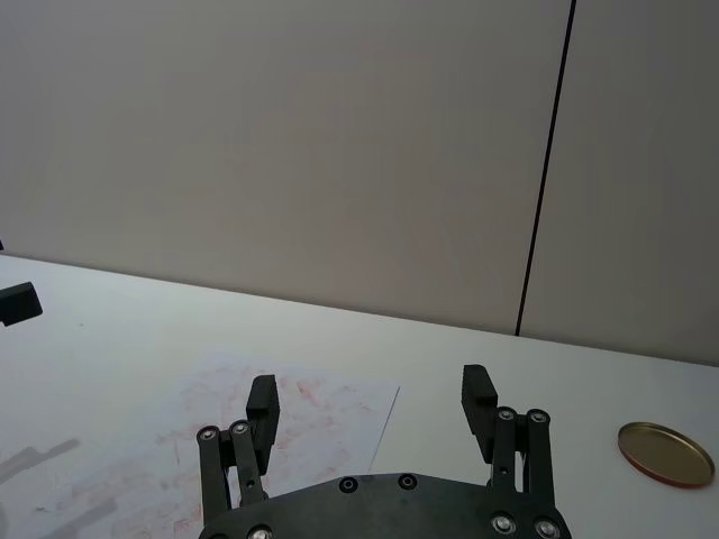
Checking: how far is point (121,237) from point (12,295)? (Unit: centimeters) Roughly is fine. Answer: 45 centimeters.
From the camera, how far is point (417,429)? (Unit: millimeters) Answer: 381 millimeters.
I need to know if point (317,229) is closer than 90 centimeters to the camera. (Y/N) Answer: Y.
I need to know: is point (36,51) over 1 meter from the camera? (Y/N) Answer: N.
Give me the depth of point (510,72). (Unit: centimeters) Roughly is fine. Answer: 47 centimeters.
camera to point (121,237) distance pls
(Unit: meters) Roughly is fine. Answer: 0.65 meters.
